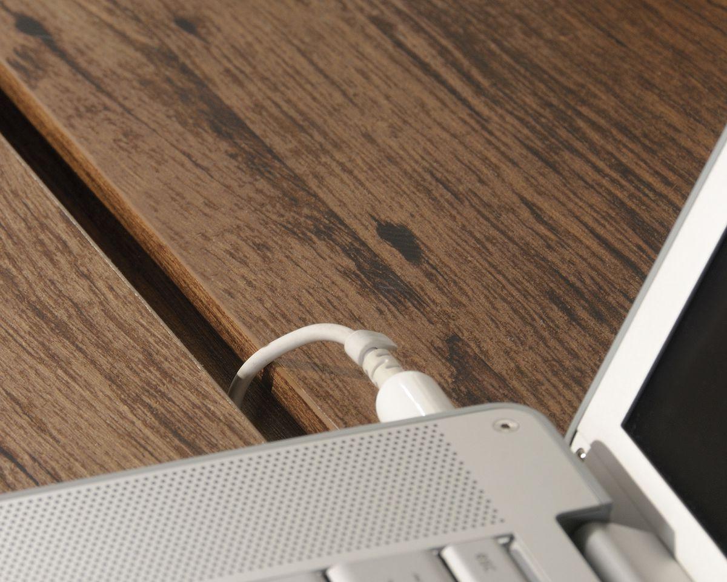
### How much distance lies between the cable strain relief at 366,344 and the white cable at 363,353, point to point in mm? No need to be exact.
2 millimetres

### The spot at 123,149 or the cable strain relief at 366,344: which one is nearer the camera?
The cable strain relief at 366,344

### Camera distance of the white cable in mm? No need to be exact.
265 millimetres

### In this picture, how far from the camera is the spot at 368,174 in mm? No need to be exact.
317 millimetres

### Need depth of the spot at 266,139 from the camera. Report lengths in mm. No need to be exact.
324 millimetres

